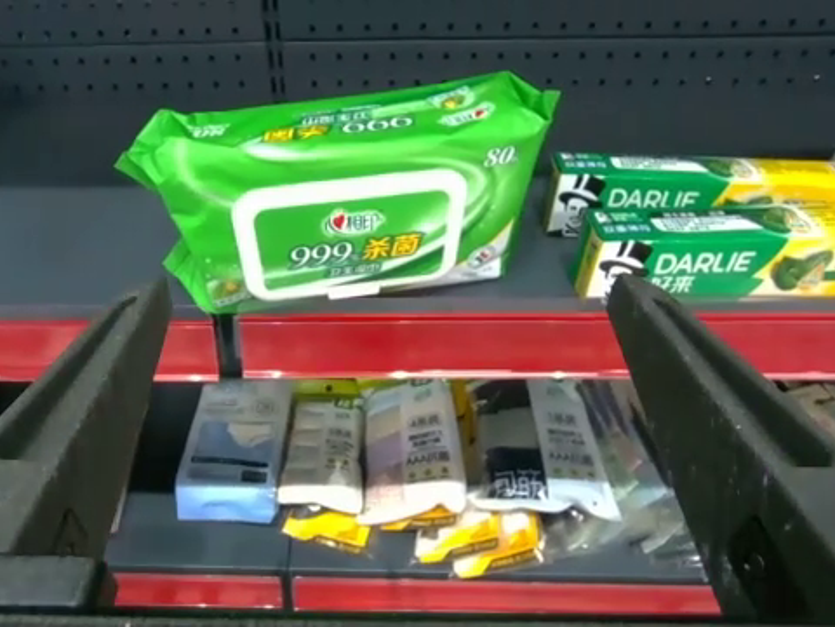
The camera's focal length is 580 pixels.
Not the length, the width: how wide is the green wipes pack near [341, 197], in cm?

11.0 cm

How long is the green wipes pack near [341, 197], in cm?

18.9 cm

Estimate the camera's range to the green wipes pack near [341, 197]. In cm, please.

29.2 cm

